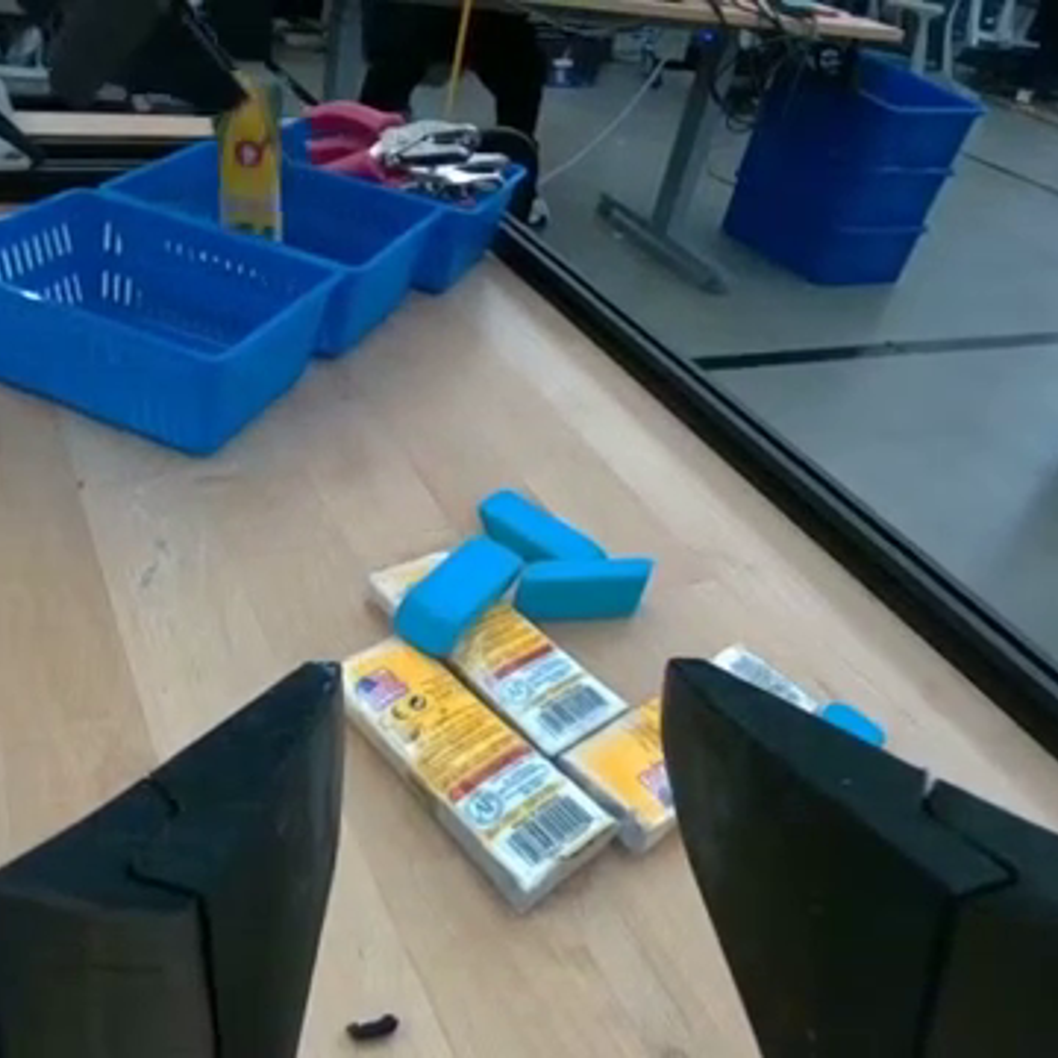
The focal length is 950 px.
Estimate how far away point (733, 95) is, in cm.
320.1
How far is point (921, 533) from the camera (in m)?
2.045
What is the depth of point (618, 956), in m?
0.254
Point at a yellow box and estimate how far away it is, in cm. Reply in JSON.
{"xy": [518, 818], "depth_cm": 26.8}
